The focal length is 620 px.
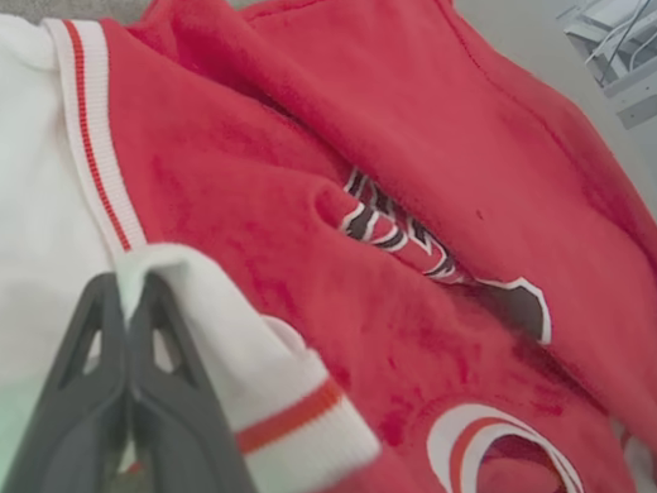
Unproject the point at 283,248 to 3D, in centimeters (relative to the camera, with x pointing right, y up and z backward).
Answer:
(-1.3, -0.1, -19.1)

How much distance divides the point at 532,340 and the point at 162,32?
193 mm

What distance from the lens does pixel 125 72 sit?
0.17 m

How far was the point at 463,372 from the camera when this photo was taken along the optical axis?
0.25 m

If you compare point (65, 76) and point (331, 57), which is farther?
point (331, 57)

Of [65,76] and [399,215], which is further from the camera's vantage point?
[399,215]

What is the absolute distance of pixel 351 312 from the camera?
209 millimetres

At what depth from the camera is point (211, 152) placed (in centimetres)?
18.6

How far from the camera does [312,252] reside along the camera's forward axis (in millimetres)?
197

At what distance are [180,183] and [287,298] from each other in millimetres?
45

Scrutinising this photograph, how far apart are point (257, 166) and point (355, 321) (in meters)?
0.06

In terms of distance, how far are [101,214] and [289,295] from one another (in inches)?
2.50

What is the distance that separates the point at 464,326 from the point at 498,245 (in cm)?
3.8

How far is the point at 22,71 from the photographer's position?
144 millimetres

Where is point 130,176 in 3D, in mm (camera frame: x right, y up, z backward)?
(-51, 18, -159)

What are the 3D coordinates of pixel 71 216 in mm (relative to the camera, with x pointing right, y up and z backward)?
(-61, 6, -141)

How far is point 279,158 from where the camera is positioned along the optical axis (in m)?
0.21

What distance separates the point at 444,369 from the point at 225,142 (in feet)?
0.36

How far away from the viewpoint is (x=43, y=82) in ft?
0.48

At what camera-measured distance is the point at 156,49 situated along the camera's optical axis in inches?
7.39
